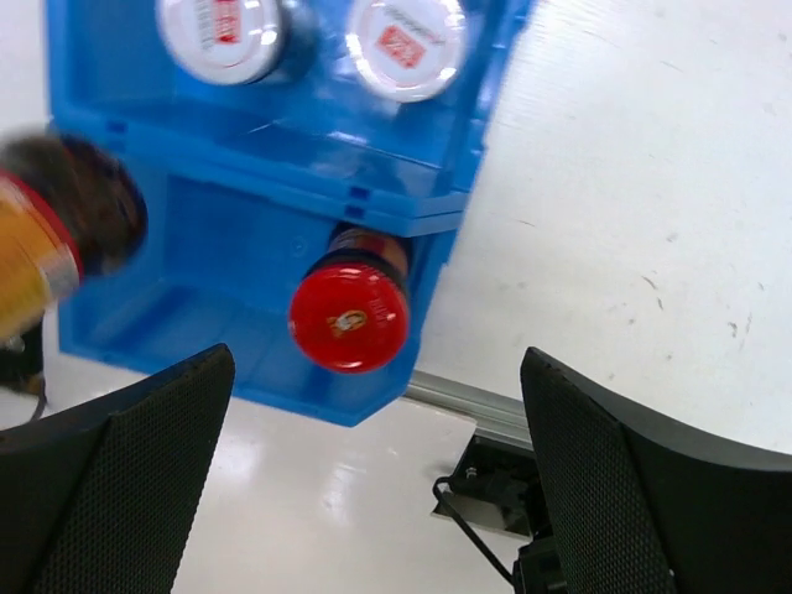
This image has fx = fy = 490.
I need to line up with the cap at pixel (405, 43). How far sideways? (in cm)
Answer:
right: 1.0
am I lined up on the blue three-compartment bin at pixel (249, 172) to within 4 centimetres
True or false?
Answer:
false
The blue three-compartment bin at pixel (249, 172) — depth? (in cm)
Answer:
26.3
